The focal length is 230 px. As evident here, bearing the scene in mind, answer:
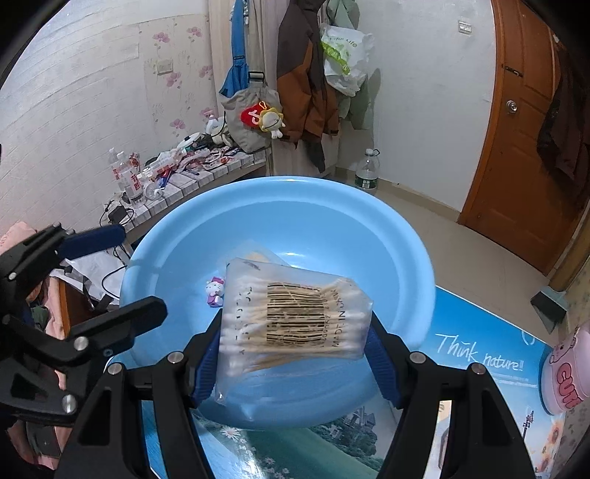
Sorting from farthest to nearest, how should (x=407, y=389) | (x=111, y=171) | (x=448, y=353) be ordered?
(x=111, y=171)
(x=448, y=353)
(x=407, y=389)

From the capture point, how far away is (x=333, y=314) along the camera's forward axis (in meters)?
0.096

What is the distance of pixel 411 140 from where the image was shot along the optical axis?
3.839ft

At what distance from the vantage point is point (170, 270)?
20.0 centimetres

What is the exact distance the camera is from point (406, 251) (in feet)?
0.575

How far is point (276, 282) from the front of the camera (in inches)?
4.25

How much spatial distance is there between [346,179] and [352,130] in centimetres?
37.5

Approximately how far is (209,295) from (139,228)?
0.658m

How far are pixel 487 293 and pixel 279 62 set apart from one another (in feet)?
4.840

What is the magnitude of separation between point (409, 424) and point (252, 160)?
1.060m

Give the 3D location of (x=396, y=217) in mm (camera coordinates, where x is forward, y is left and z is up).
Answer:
(199, -96, 35)

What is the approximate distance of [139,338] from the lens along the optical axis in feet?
0.380

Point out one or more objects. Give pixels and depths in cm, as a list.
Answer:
- round blue basin [405, 235]: 18.2 cm

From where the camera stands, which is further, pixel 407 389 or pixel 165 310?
pixel 165 310

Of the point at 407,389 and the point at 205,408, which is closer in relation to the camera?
the point at 407,389

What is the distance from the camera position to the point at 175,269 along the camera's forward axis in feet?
0.681

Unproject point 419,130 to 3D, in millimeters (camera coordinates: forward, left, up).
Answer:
(1094, -762, 765)

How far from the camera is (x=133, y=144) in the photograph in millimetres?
799
